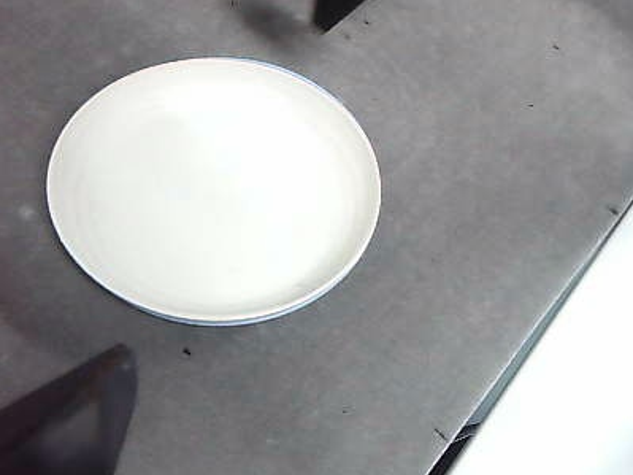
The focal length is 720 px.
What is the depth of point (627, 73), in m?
0.621
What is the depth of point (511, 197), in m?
0.529
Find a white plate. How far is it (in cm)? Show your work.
Pixel: (214, 180)
Edges: (48, 191), (379, 191)
Size in the image = 379 - 48 = 331 px
Physical size ~ 20.8 cm
Distance = focal length * physical size / size in the image = 720 * 20.8 / 331 = 45.2 cm
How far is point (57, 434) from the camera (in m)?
0.098
